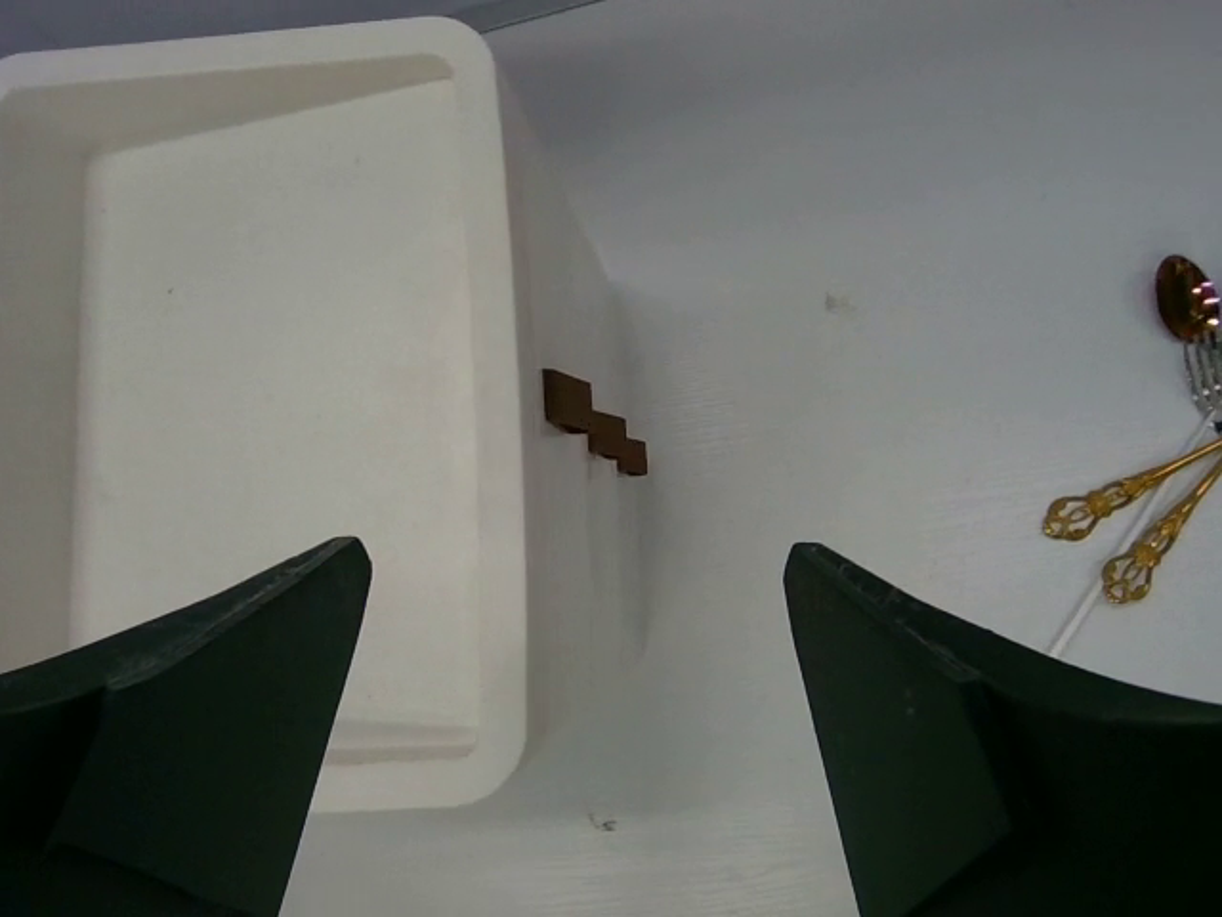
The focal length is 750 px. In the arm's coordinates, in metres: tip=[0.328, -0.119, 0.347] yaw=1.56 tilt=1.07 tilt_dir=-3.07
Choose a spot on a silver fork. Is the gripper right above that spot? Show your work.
Silver fork: pixel (1131, 572)
Where the gripper would land: (676, 588)
Gap right in the picture ≈ 0.261 m
Gap up in the picture ≈ 0.008 m
Picture right, in the arm's axes = (cos(yaw), sin(yaw)) = (cos(1.56), sin(1.56)) = (0.011, 1.000)
Picture up, in the arm's axes = (-sin(yaw), cos(yaw)) = (-1.000, 0.011)
Move = gap right * picture right + gap up * picture up = 0.261 * (0.011, 1.000) + 0.008 * (-1.000, 0.011) = (-0.005, 0.261) m
New position = tip + move = (0.328, -0.119) + (-0.005, 0.261) = (0.323, 0.142) m
Distance to move = sqrt((-0.005)^2 + 0.261^2) = 0.261 m
Lined up (within 0.02 m)? 0.261 >= 0.02, so no
